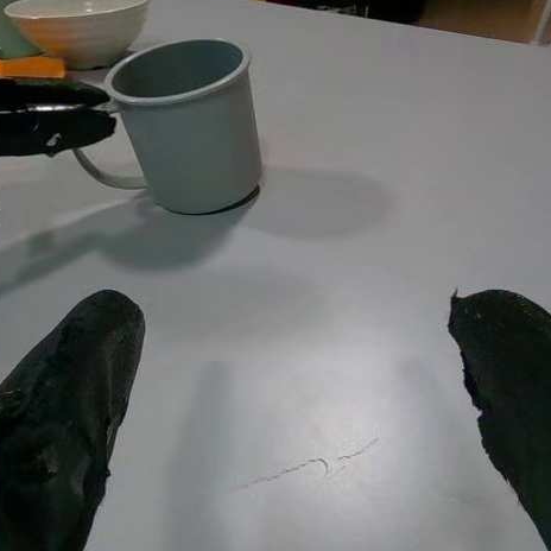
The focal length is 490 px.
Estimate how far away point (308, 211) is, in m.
0.301
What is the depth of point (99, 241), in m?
0.289
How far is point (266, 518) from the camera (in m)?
0.165
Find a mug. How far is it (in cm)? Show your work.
Pixel: (215, 159)
Opposite edges: (157, 47), (175, 211)
Span in the image = √((175 − 157)² + (211 − 47)²) = 165 px
Real span ≈ 10.3 cm
Distance from the camera = focal length × real span ÷ span in the image = 490 × 10.3 ÷ 165 = 30.6 cm
